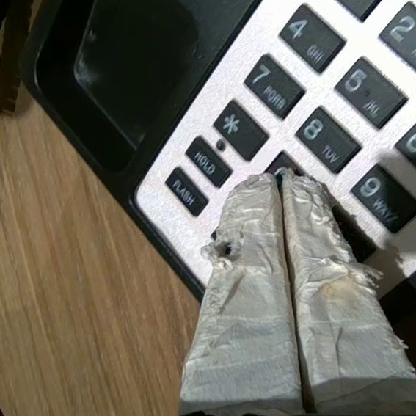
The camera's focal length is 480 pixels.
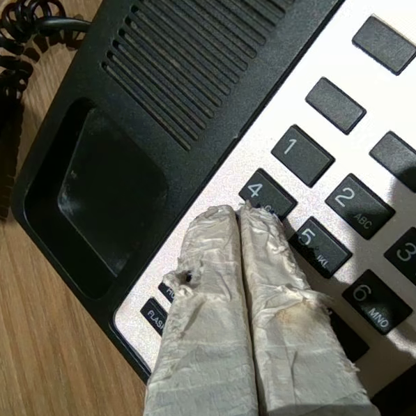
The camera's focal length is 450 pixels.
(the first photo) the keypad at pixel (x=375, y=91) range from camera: 11.0 cm
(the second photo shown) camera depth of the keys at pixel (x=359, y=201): 11.4 cm
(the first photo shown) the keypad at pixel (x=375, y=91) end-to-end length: 1.5 cm
